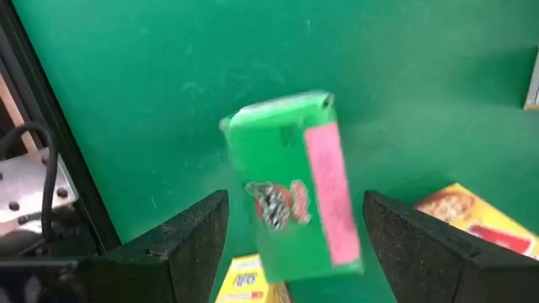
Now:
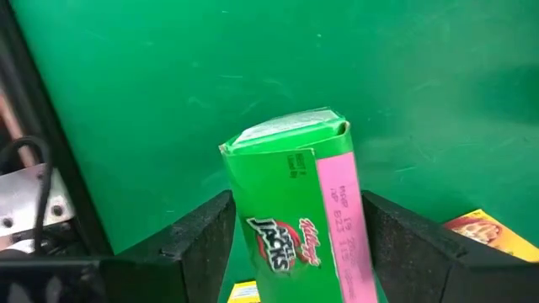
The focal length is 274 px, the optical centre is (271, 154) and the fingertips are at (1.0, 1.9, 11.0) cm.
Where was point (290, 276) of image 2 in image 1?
[284, 232]
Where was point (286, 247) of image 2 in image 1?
[281, 205]
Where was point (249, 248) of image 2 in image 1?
[248, 213]
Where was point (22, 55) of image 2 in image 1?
[21, 43]
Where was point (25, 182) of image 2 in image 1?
[30, 166]
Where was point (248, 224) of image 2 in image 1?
[246, 192]
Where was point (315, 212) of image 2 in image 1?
[304, 176]
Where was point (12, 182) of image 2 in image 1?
[16, 166]
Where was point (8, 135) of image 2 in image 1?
[11, 121]
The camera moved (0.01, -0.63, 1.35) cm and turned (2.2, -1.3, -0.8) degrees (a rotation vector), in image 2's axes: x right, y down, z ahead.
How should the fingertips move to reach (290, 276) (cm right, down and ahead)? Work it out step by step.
In image 1: (284, 232)
Lens distortion: small
With the camera's turn undone = (284, 232) rotated by (-2.2, 1.3, 0.8) degrees = (289, 244)
Parallax in y = 244 - 276 = -32 px
Pixels from centre = 244 - 154 = 90 px
Depth = (focal length * move down - pixels from centre * move ahead) / parallax = (274 * (-0.63) - 90 * 1.35) / (-32) = (-172.62 - 121.5) / (-32) = -294.12 / (-32) = 9.2 cm
Right of the camera = (x - centre x) * depth / focal length = (290 - 271) * 9.2 / 274 = 0.6 cm
Down from the camera = (y - centre y) * depth / focal length = (276 - 154) * 9.2 / 274 = 4.1 cm
Offset = (right, down, depth) - fingertips = (0.6, 4.1, 9.2) - (1.0, 1.9, 11.0) = (-0.4, 2.2, -1.8) cm
Between the fingers? maybe
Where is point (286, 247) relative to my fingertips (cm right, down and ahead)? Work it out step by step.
In image 1: (281, 205)
Lens distortion: small
With the camera's turn undone = (281, 205) rotated by (-2.2, 1.3, 0.8) degrees = (287, 216)
Parallax in y = 216 - 247 = -31 px
Pixels from centre = 216 - 154 = 62 px
Depth = (focal length * move down - pixels from centre * move ahead) / parallax = (274 * (-0.63) - 62 * 1.35) / (-31) = (-172.62 - 83.7) / (-31) = -256.32 / (-31) = 8.3 cm
Right of the camera = (x - centre x) * depth / focal length = (286 - 271) * 8.3 / 274 = 0.5 cm
Down from the camera = (y - centre y) * depth / focal length = (247 - 154) * 8.3 / 274 = 2.8 cm
Offset = (right, down, depth) - fingertips = (0.5, 2.8, 8.3) - (1.0, 1.9, 11.0) = (-0.5, 0.9, -2.7) cm
Between the fingers? maybe
